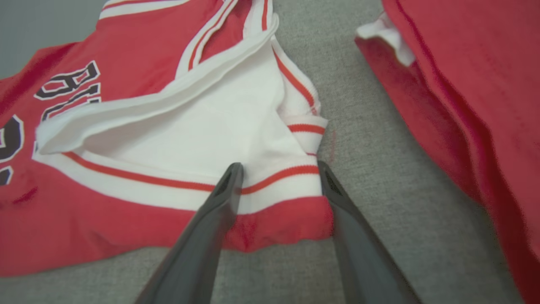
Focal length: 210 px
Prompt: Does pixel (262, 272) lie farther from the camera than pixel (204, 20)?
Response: no

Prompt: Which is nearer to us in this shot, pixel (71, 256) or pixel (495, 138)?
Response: pixel (495, 138)

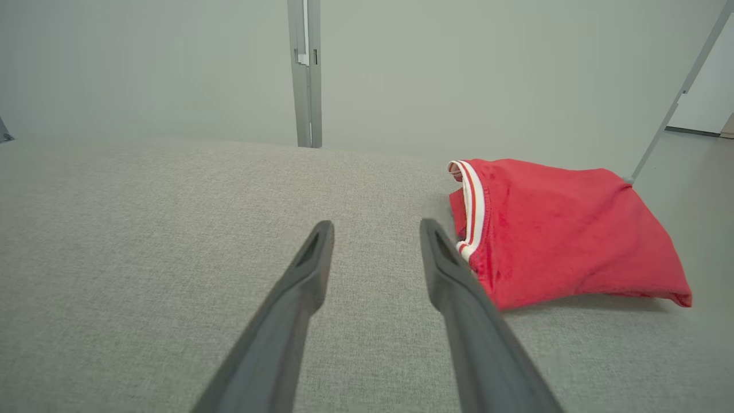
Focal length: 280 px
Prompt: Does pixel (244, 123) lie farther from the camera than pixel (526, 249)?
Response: yes

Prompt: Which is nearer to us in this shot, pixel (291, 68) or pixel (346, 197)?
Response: pixel (346, 197)

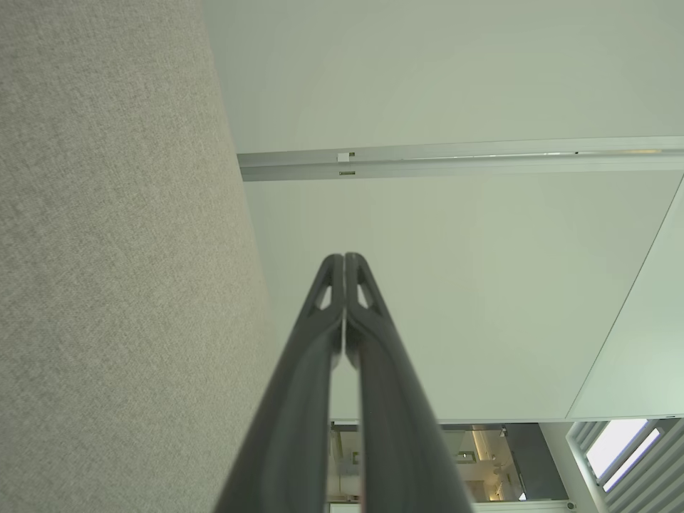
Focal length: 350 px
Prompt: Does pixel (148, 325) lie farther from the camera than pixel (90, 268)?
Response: yes

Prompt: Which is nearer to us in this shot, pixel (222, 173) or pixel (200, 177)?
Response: pixel (200, 177)

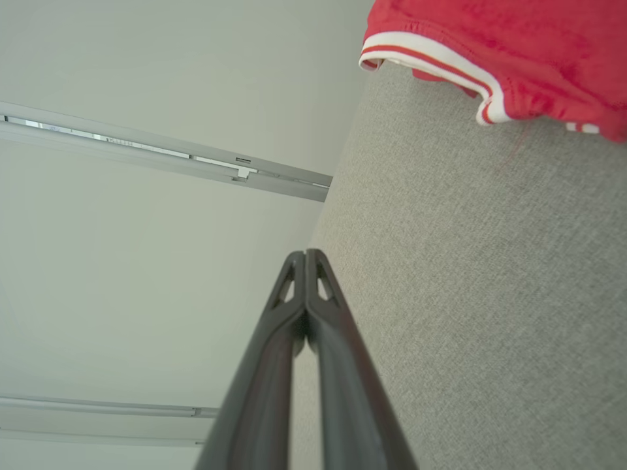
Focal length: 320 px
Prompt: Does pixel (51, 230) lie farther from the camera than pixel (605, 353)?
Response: yes

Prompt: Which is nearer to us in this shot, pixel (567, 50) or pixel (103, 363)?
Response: pixel (567, 50)

